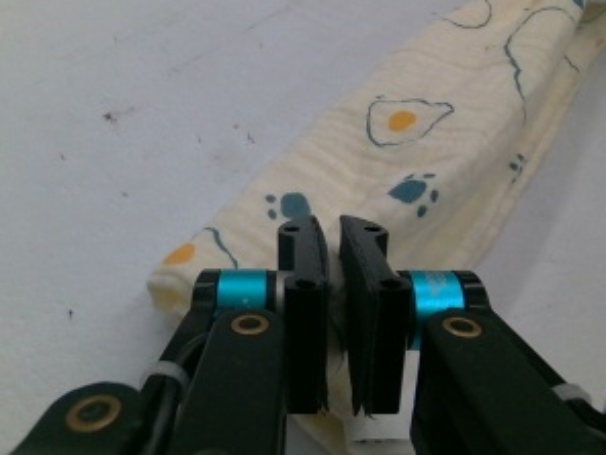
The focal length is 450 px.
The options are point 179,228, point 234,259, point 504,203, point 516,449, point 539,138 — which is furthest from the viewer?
point 539,138

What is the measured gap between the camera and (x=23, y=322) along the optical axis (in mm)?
126

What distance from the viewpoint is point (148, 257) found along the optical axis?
0.14 meters

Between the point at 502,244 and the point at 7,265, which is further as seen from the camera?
the point at 502,244

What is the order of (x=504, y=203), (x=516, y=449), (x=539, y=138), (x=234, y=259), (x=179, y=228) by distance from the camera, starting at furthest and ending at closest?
1. (x=539, y=138)
2. (x=504, y=203)
3. (x=179, y=228)
4. (x=234, y=259)
5. (x=516, y=449)

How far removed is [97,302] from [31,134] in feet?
0.28

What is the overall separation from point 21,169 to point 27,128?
2.3 cm

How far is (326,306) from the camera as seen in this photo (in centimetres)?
8.2

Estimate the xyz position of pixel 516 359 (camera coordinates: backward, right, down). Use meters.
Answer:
(-0.064, 0.030, 0.019)

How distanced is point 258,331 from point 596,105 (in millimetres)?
237

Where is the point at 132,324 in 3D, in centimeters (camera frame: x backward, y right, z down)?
(-13.0, -5.1, 2.9)

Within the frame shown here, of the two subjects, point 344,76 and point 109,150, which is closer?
point 109,150

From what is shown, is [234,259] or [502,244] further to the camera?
[502,244]

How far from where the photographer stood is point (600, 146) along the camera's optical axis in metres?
0.21

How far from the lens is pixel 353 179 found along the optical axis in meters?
0.16

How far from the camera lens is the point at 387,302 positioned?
0.08 meters

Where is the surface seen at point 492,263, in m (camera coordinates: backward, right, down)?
(-0.162, 0.068, 0.013)

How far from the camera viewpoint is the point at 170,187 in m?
0.16

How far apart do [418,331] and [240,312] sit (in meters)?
0.03

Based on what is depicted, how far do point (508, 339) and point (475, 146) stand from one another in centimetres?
9.9

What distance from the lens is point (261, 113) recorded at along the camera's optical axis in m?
0.19

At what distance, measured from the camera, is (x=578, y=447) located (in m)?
0.05

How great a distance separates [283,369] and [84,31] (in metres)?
0.22
